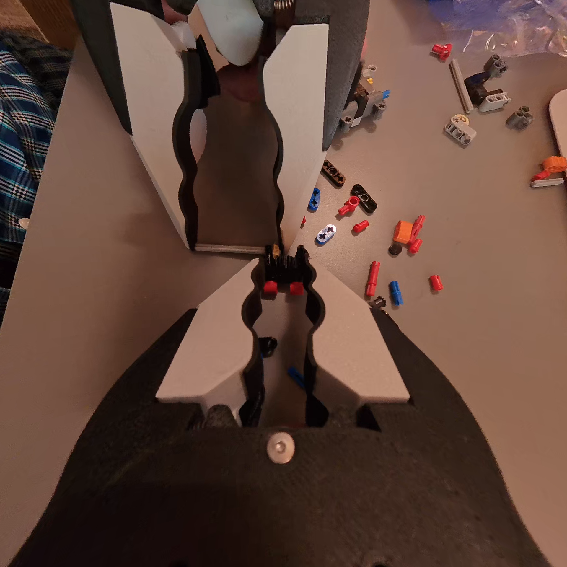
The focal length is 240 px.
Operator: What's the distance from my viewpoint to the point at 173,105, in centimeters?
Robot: 10.0 cm
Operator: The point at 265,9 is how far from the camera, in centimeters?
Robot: 8.2 cm
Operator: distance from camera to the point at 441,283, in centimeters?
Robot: 15.5 cm
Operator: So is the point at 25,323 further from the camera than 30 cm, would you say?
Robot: Nope
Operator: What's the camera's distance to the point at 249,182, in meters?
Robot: 0.172 m
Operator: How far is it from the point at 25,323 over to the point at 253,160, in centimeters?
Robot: 17.7 cm
